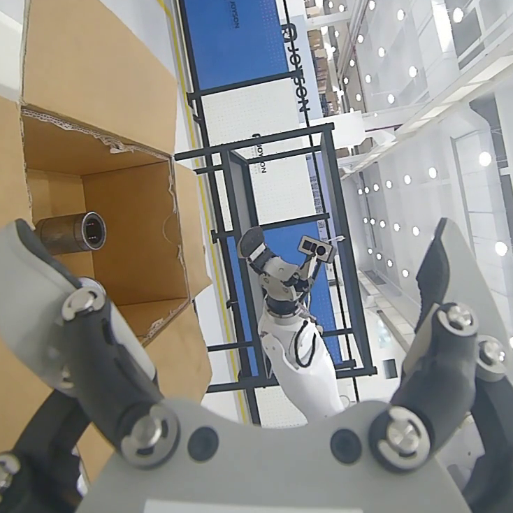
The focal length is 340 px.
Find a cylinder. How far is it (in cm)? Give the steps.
Location: (70, 232)
Opposite edges: (68, 215), (73, 253)
Apparent size = sqrt((73 - 68)^2 + (253 - 215)^2) = 38 px
Real size: about 5.0 cm
Depth = focal length * real size / apparent size = 340 * 5.0 / 38 = 44.7 cm
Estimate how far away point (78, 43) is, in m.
0.286
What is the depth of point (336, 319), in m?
3.293
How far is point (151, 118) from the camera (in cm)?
44.2
